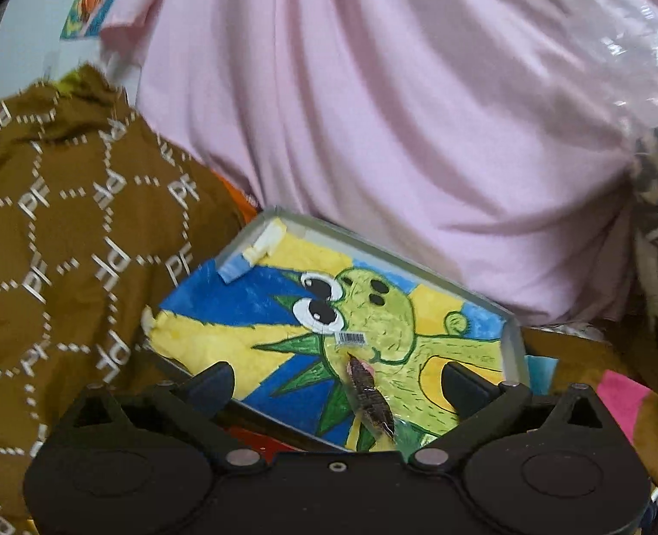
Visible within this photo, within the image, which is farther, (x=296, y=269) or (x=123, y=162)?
(x=296, y=269)

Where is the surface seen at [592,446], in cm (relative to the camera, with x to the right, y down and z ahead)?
(5.8, 3.8, 4.4)

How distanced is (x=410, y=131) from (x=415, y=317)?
0.222 m

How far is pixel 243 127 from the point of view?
1.161ft

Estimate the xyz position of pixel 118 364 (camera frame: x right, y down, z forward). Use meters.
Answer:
(-0.154, 0.068, 0.191)

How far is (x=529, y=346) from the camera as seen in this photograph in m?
0.348

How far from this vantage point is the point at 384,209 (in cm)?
36.5

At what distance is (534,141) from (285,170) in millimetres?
338

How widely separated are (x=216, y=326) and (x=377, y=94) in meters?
0.315

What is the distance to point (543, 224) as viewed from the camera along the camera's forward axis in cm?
38.3

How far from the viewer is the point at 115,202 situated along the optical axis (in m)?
0.217

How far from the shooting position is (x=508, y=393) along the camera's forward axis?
0.260 feet

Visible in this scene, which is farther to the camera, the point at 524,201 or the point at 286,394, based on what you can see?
the point at 524,201

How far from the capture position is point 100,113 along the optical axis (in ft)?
0.774

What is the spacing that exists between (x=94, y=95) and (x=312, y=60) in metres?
0.265

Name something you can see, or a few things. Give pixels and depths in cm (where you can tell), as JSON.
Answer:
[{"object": "brown patterned cloth", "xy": [76, 232], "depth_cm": 19.5}, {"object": "clear wrapper", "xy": [371, 393]}, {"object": "shallow grey tray", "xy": [513, 348], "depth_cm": 34.2}, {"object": "pink cloth", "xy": [377, 133], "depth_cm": 35.9}]

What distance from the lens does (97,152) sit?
0.729ft

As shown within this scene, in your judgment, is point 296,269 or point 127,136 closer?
point 127,136
